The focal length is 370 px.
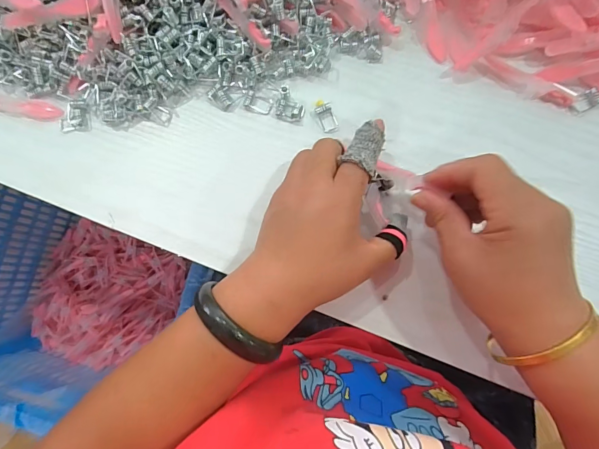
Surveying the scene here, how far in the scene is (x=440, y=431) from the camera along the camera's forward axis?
298 mm

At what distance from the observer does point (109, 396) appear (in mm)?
231

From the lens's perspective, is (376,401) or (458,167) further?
(376,401)

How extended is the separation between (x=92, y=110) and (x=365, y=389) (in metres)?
0.337

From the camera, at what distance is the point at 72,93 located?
0.311m

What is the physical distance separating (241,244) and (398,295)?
0.128m

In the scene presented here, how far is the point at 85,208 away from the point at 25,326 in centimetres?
78.5

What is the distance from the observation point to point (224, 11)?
302 mm

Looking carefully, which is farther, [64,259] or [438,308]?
[64,259]

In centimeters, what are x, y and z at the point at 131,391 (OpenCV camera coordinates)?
(-10.7, 10.7, 22.9)

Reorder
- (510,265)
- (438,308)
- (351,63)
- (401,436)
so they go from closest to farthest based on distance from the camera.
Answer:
(510,265), (401,436), (438,308), (351,63)

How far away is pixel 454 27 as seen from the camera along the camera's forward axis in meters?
0.322

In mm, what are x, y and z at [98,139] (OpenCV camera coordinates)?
(-175, -74, 310)

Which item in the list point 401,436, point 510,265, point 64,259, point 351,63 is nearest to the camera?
point 510,265

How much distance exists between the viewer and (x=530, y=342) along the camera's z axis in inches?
8.51

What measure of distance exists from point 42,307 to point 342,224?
93.7 cm

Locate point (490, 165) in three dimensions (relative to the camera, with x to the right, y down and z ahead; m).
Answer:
(0.110, -0.034, 0.223)

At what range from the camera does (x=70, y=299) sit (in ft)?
2.917

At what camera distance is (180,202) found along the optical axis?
301 mm

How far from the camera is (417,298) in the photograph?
0.292m

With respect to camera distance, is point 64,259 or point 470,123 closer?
point 470,123

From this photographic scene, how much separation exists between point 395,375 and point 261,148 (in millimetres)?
240

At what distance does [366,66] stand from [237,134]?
0.124 meters
